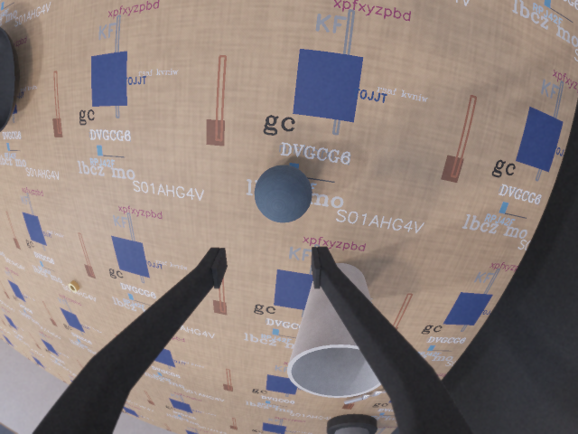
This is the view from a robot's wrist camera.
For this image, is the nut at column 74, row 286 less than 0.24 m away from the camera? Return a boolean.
false
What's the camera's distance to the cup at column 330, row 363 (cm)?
Approximately 22.5 cm.
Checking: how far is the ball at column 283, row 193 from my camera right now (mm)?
Estimated at 194 mm.
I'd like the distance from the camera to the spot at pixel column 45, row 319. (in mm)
I'd say 436 mm.
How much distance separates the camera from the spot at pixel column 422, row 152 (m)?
That's 0.207 m.
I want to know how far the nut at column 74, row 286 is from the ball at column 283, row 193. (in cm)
roughly 36.1 cm
